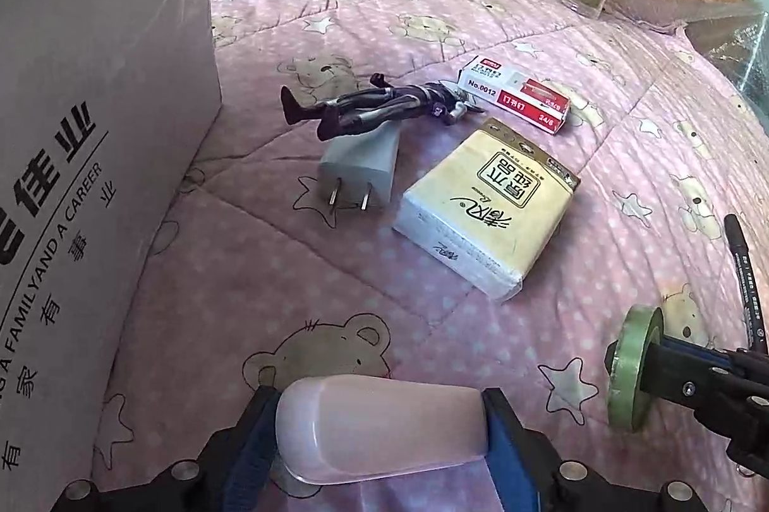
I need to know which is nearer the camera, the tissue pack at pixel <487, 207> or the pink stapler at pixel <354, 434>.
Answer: The pink stapler is in front.
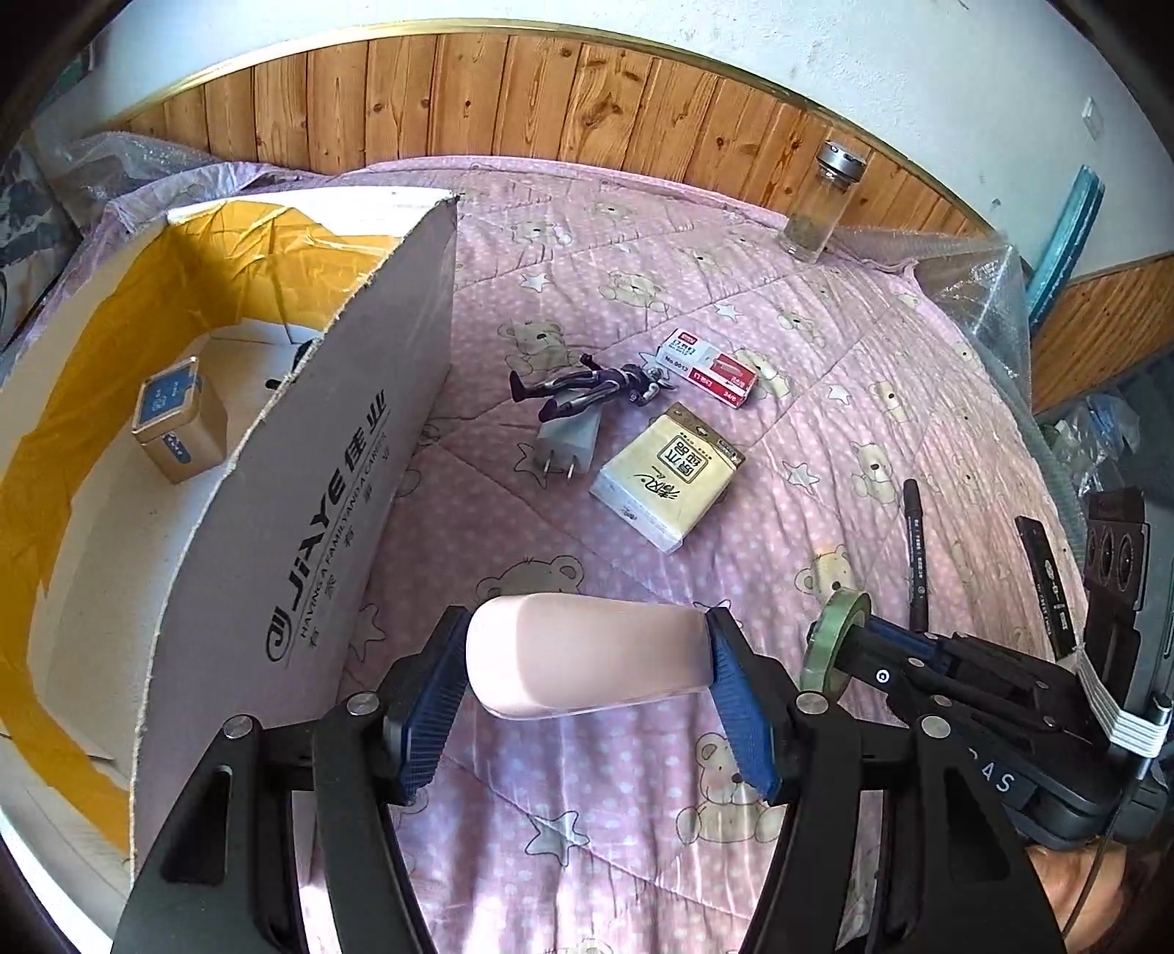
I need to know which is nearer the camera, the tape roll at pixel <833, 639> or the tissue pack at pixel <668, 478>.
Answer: The tape roll is in front.
